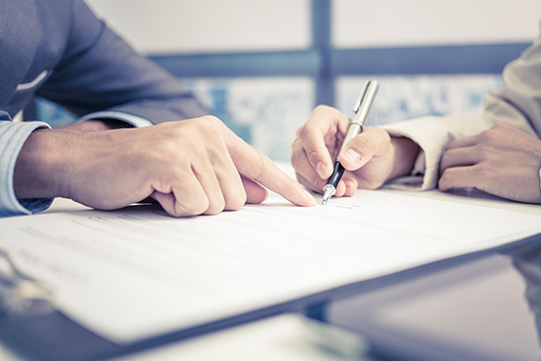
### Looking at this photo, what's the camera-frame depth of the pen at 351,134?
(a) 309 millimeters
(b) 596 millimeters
(b) 596 millimeters

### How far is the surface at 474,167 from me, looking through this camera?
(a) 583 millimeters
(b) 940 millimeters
(a) 583 millimeters

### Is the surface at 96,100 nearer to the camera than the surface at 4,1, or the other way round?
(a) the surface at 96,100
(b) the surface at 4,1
(b) the surface at 4,1

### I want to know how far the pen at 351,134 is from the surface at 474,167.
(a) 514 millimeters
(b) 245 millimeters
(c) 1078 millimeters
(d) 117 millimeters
(d) 117 millimeters

